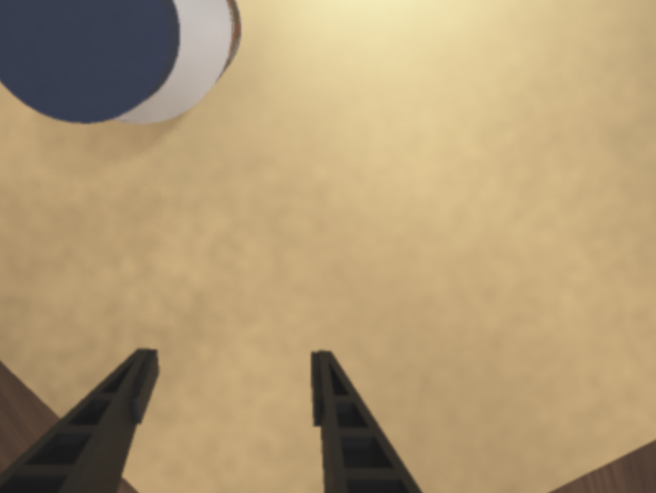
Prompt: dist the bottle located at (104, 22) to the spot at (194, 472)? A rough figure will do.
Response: 263 mm

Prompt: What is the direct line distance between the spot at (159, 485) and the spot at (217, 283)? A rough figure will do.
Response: 128 mm

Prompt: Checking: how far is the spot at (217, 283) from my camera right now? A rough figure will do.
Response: 238 mm

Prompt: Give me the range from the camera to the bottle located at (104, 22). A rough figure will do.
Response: 76 mm

